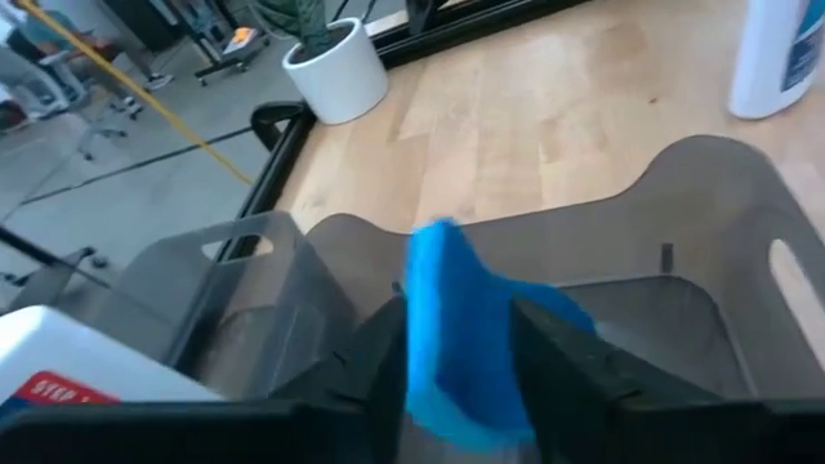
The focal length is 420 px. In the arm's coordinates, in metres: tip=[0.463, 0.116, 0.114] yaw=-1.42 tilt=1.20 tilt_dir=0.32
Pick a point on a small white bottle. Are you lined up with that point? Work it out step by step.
Small white bottle: pixel (777, 59)
Where the gripper would land if it went straight down: (454, 309)
Offset right in the picture ≈ 0.171 m
Offset up in the picture ≈ 0.160 m
Picture right, in the arm's axes = (cos(yaw), sin(yaw)) = (cos(-1.42), sin(-1.42)) = (0.150, -0.989)
Picture up, in the arm's axes = (-sin(yaw), cos(yaw)) = (0.989, 0.150)
Move = offset right · picture right + offset up · picture up = 0.171 · (0.150, -0.989) + 0.160 · (0.989, 0.150) = (0.184, -0.145) m
Goal = tip + move = (0.463, 0.116) + (0.184, -0.145) = (0.647, -0.029) m
Length of the move = √(0.184² + (-0.145)²) = 0.234 m
Lined up (within 0.02 m)? 0.234 ≥ 0.02, so no
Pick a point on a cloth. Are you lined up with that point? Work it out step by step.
Cloth: pixel (465, 405)
Where the gripper would land if it went straight down: (454, 309)
Offset right in the picture ≈ -0.004 m
Offset up in the picture ≈ -0.018 m
Picture right, in the arm's axes = (cos(yaw), sin(yaw)) = (cos(-1.42), sin(-1.42)) = (0.150, -0.989)
Picture up, in the arm's axes = (-sin(yaw), cos(yaw)) = (0.989, 0.150)
Move = offset right · picture right + offset up · picture up = -0.004 · (0.150, -0.989) + (-0.018) · (0.989, 0.150) = (-0.018, 0.001) m
Goal = tip + move = (0.463, 0.116) + (-0.018, 0.001) = (0.445, 0.117) m
Length of the move = √((-0.018)² + 0.001²) = 0.018 m
Lined up (within 0.02 m)? 0.018 < 0.02, so yes
